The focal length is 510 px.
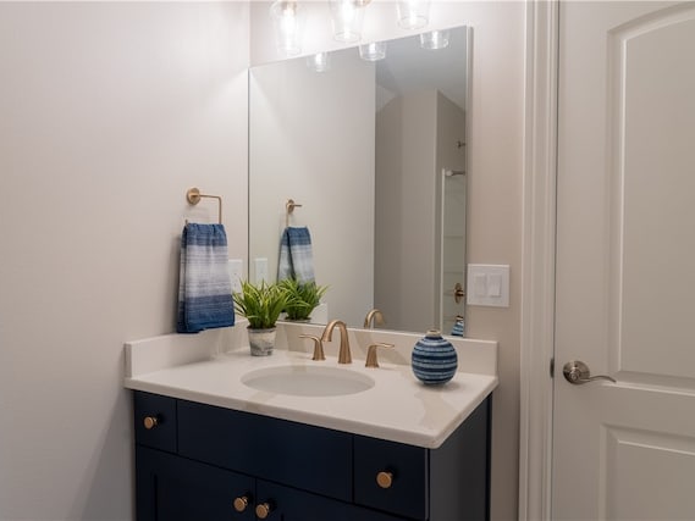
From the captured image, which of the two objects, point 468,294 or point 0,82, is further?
point 468,294

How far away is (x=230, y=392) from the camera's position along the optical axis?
1336 millimetres

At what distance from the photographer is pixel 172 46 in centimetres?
160

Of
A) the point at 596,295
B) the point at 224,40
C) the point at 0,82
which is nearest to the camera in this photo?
the point at 0,82

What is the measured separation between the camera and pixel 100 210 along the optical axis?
1383 mm

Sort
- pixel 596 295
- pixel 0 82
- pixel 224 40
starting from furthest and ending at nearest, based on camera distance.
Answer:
1. pixel 224 40
2. pixel 596 295
3. pixel 0 82

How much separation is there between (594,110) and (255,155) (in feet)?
3.75

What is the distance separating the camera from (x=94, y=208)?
4.49 ft

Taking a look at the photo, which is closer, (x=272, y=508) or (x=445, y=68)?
(x=272, y=508)

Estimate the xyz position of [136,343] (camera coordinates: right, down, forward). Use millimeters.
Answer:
(-610, 240, 1479)

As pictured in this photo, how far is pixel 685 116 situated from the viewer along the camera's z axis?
129 cm

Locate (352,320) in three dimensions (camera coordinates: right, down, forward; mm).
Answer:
(17, 206, 1769)

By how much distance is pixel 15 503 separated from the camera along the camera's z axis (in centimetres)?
122

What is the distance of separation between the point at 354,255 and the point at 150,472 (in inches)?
36.0

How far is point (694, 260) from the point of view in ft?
4.23

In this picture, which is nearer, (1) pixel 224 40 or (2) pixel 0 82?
(2) pixel 0 82

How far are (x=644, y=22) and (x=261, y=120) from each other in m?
1.24

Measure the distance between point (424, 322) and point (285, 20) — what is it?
1149 millimetres

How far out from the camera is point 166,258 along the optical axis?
1.60 metres

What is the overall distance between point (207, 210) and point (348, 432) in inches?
37.5

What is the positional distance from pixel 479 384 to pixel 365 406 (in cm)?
38

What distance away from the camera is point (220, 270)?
1.70m

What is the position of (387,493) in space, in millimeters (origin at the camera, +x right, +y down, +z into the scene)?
(86, 501, 1101)
